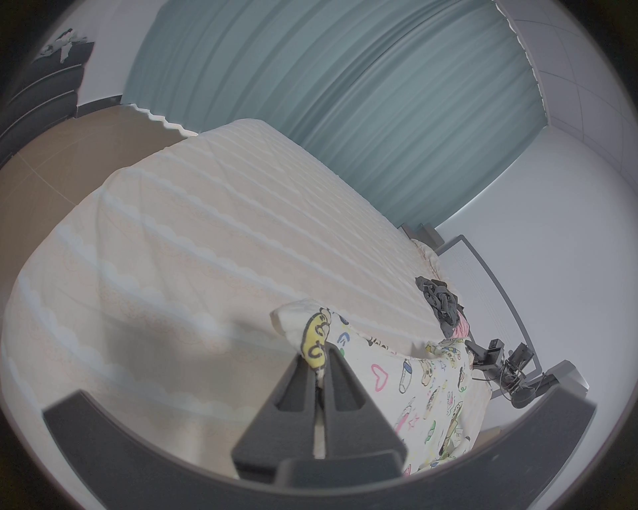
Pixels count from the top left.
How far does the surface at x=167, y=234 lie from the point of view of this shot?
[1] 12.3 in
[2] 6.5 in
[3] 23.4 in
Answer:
2
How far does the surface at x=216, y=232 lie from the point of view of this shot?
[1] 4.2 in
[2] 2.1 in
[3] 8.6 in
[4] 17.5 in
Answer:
3
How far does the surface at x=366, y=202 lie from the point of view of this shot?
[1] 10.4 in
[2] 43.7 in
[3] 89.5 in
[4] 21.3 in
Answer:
2
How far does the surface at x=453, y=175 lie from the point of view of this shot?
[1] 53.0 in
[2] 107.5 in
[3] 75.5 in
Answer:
1
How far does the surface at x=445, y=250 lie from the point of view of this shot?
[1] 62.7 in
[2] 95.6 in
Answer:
1
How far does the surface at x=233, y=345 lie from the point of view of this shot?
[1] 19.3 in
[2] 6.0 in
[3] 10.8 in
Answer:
2
